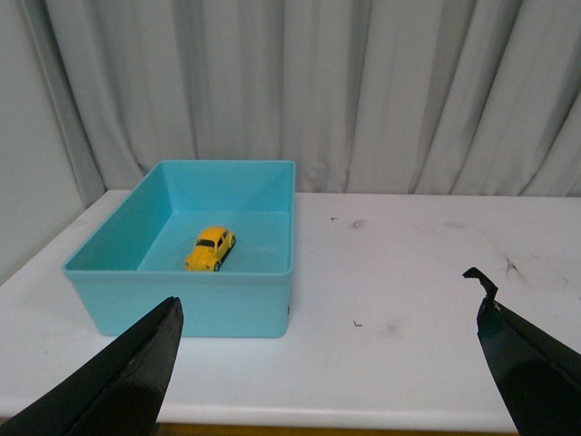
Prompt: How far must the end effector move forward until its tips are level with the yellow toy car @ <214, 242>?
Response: Projected onto the approach axis, the distance from the fingertips to the yellow toy car @ <214, 242> comes to 342 millimeters.

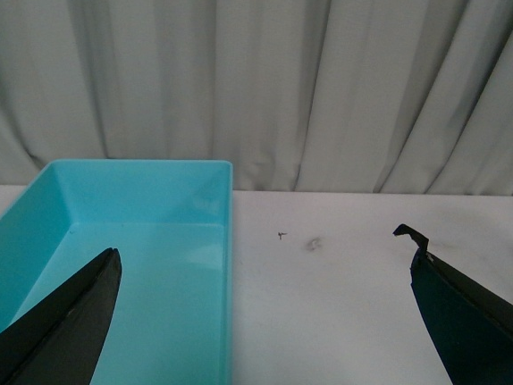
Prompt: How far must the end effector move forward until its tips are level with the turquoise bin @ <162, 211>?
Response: Projected onto the approach axis, the distance from the fingertips to the turquoise bin @ <162, 211> comes to 339 millimeters.

